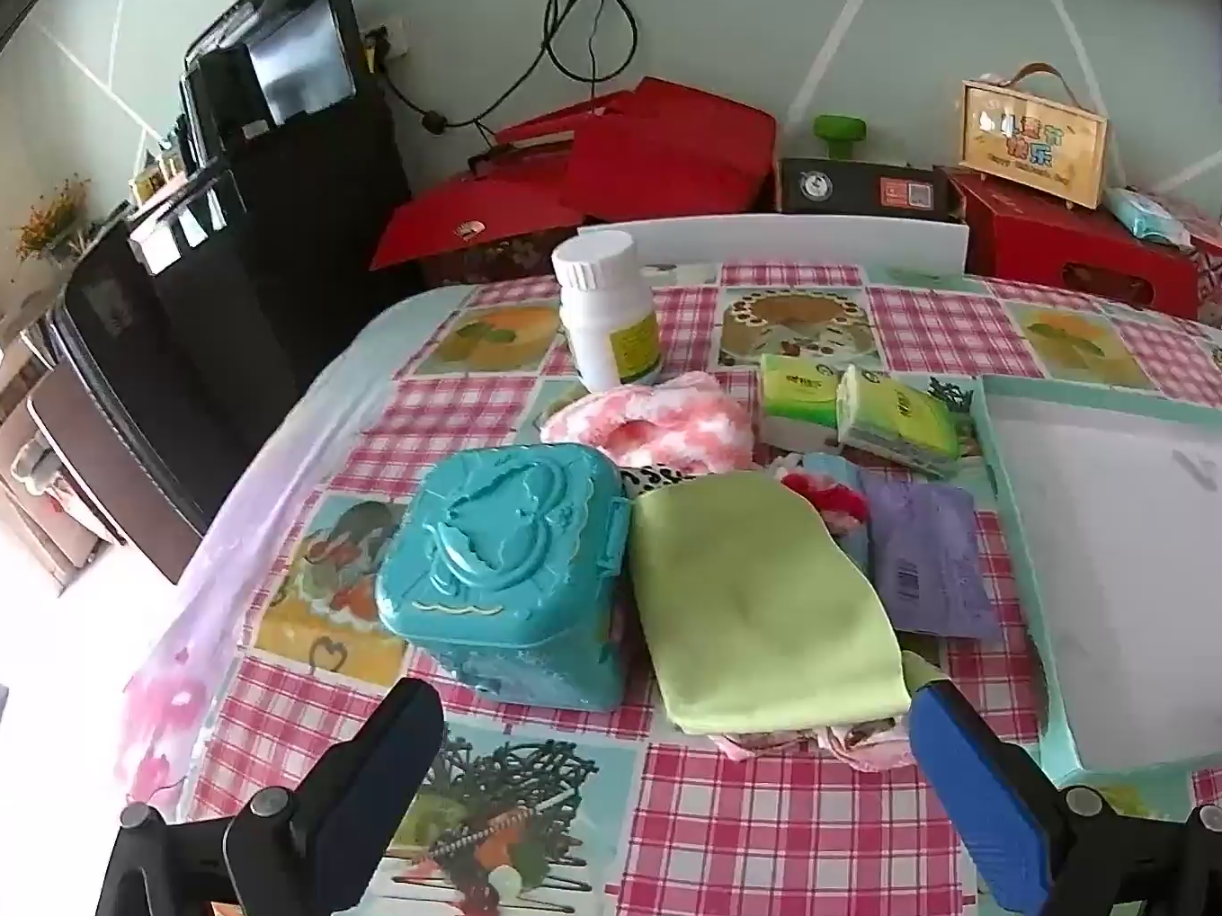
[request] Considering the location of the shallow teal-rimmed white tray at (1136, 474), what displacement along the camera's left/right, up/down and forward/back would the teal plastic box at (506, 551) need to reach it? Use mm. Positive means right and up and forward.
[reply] 334, 40, 86
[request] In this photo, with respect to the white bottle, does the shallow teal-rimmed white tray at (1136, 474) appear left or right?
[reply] right
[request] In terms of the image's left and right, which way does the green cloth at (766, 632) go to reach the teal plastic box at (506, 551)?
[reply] left
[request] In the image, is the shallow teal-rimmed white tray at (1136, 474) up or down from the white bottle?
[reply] down
